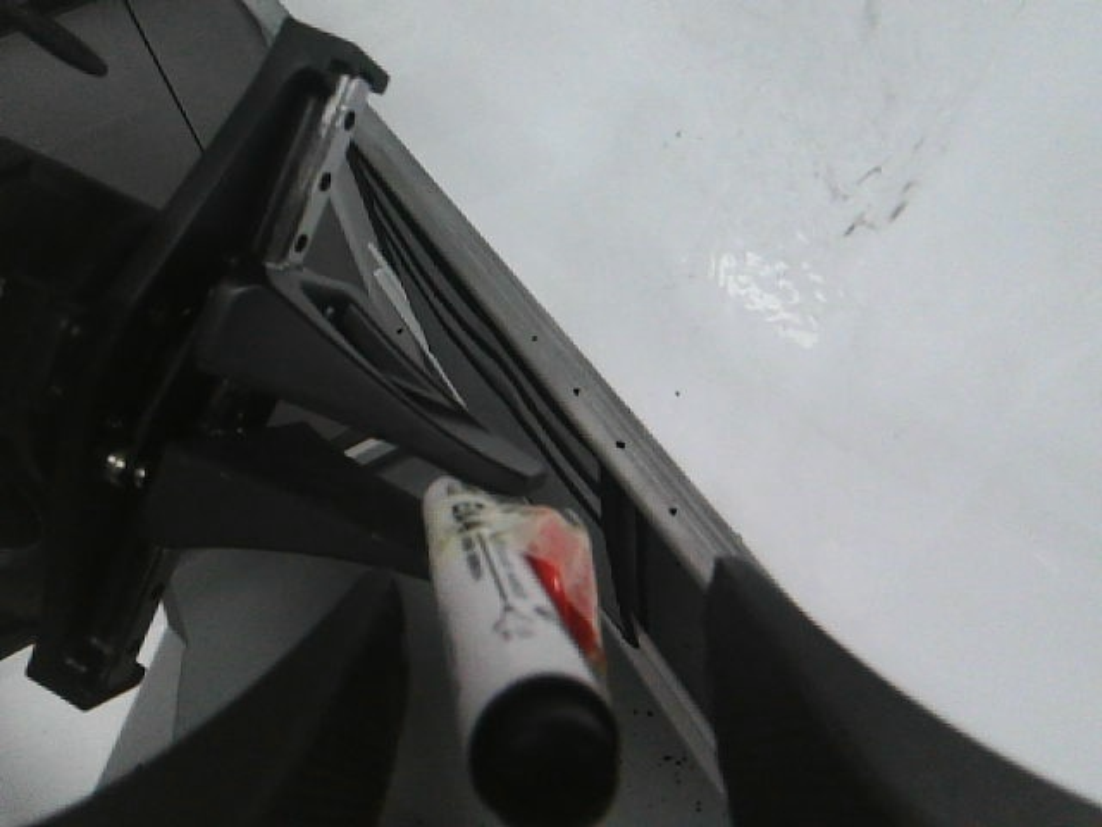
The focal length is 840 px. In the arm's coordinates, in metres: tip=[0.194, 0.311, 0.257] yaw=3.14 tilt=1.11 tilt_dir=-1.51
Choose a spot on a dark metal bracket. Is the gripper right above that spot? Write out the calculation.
Dark metal bracket: at (310, 347)
Spot straight below the gripper: (562, 624)
Offset right in the picture ≈ -0.047 m
Offset up in the picture ≈ 0.065 m
Picture right, in the arm's axes = (cos(yaw), sin(yaw)) = (cos(3.14), sin(3.14)) = (-1.000, 0.002)
Picture up, in the arm's axes = (-sin(yaw), cos(yaw)) = (-0.002, -1.000)
Move = offset right · picture right + offset up · picture up = -0.047 · (-1.000, 0.002) + 0.065 · (-0.002, -1.000) = (0.047, -0.065) m
Goal = tip + move = (0.194, 0.311) + (0.047, -0.065) = (0.241, 0.246) m
Length of the move = √(0.047² + (-0.065)²) = 0.080 m
Lined up (within 0.02 m)? 0.080 ≥ 0.02, so no
